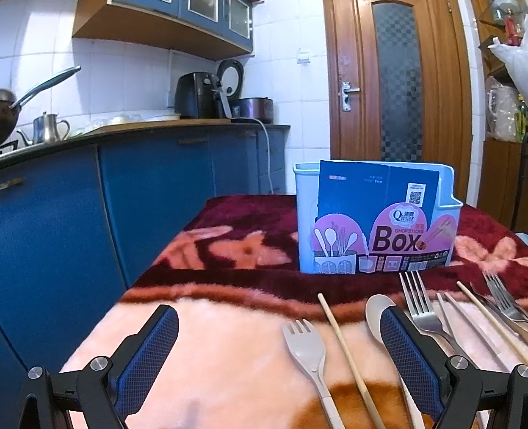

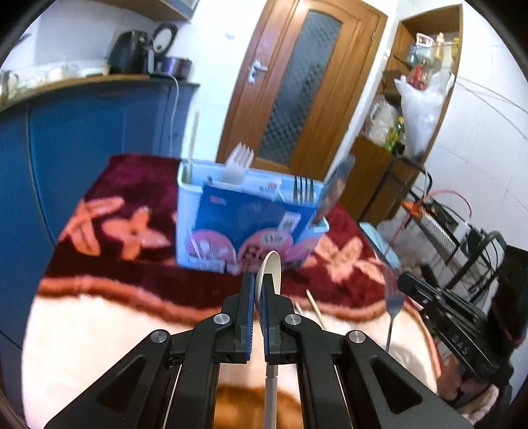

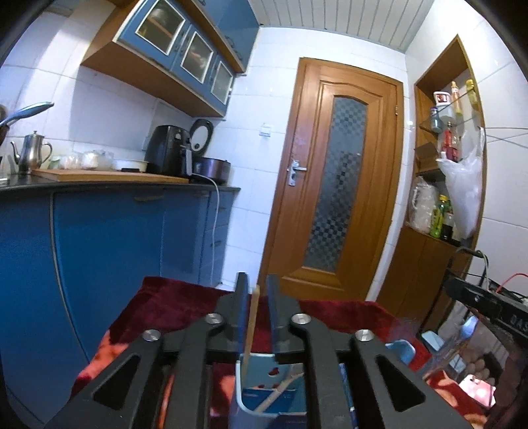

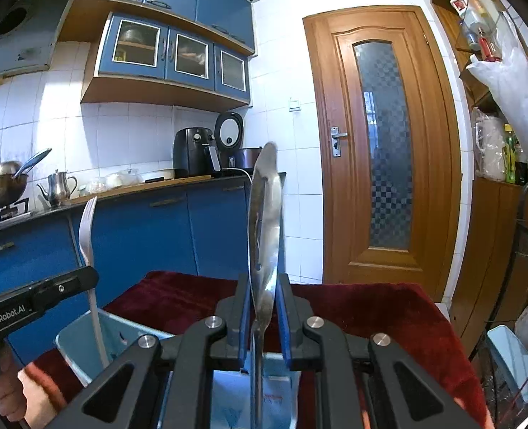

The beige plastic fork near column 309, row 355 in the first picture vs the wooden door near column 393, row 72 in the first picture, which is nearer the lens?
beige plastic fork
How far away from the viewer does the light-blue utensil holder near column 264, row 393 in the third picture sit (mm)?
150
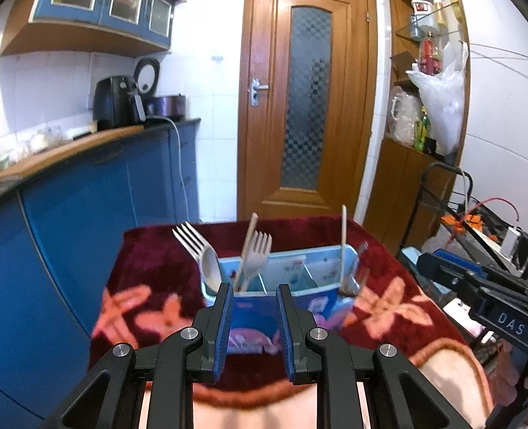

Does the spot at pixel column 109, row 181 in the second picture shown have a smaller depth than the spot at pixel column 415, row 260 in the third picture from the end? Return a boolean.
true
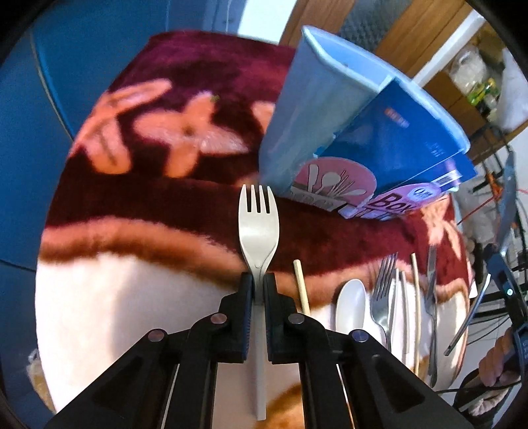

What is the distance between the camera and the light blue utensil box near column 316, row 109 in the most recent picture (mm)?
80
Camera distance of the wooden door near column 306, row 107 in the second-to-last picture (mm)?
1313
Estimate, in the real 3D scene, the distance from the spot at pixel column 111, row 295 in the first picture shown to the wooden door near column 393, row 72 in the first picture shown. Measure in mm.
1658
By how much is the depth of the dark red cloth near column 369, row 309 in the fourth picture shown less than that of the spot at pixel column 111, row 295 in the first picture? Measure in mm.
299
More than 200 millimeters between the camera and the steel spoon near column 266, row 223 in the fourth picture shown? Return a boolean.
false
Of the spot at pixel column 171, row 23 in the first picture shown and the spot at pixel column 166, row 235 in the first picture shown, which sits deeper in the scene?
spot at pixel column 171, row 23 in the first picture shown
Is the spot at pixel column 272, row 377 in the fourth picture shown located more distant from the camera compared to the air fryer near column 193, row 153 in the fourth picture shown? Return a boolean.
false
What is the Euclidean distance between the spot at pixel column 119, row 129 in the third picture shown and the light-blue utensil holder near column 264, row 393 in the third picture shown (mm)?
1253
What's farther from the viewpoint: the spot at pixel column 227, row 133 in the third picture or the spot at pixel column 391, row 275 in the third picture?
spot at pixel column 227, row 133 in the third picture
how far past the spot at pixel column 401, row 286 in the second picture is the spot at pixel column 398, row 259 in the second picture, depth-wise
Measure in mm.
366
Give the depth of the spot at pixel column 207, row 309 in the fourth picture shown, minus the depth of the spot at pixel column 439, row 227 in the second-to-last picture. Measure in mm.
-326
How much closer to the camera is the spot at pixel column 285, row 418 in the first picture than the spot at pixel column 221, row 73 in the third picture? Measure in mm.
1005
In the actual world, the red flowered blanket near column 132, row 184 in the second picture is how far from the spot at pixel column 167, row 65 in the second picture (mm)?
1120
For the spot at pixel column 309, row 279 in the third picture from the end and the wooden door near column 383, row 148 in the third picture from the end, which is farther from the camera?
spot at pixel column 309, row 279 in the third picture from the end
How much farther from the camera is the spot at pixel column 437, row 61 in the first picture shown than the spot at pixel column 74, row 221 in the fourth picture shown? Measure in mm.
598
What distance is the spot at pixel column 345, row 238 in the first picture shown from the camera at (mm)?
242
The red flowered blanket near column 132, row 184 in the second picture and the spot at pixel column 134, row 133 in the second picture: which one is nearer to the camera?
red flowered blanket near column 132, row 184 in the second picture
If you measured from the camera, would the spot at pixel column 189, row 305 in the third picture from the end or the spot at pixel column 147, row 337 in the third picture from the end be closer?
spot at pixel column 147, row 337 in the third picture from the end
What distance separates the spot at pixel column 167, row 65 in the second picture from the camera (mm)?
875
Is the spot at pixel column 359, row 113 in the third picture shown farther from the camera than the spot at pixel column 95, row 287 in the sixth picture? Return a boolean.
true
